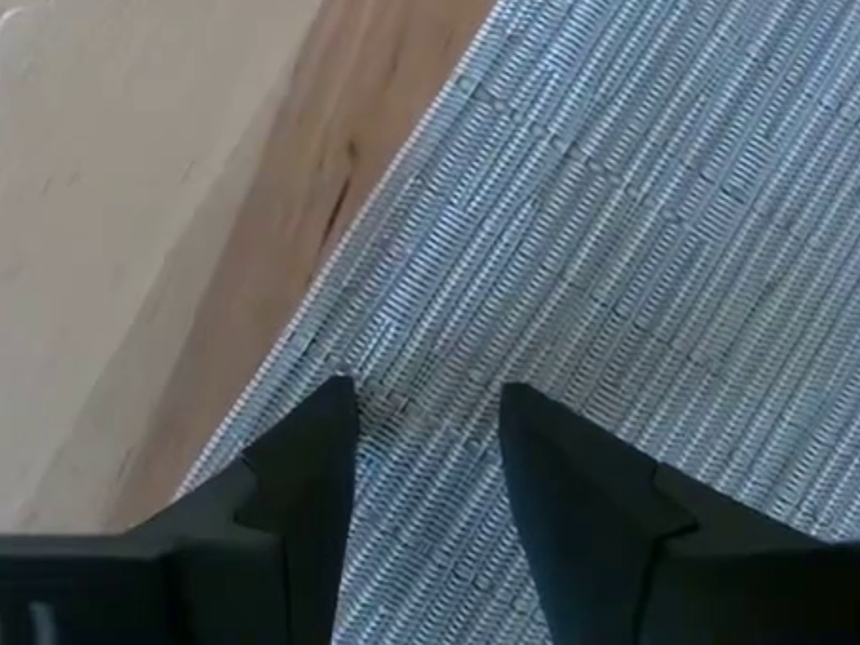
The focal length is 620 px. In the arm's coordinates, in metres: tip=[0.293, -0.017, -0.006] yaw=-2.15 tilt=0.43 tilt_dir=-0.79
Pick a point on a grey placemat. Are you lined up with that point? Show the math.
Grey placemat: pixel (683, 245)
Spot straight below the gripper: (435, 413)
Offset right in the image ≈ 0.048 m
Offset up in the image ≈ 0.031 m
Image right, in the arm's axes = (cos(yaw), sin(yaw)) = (cos(-2.15), sin(-2.15)) = (-0.547, -0.837)
Image up, in the arm's axes = (-sin(yaw), cos(yaw)) = (0.837, -0.547)
Move = offset right × image right + offset up × image up = 0.048 × (-0.547, -0.837) + 0.031 × (0.837, -0.547) = (0.000, -0.057) m
Goal = tip + move = (0.293, -0.017) + (0.000, -0.057) = (0.293, -0.074) m
Distance to move = √(0.000² + (-0.057)²) = 0.057 m
Lined up (within 0.02 m)? 0.057 ≥ 0.02, so no
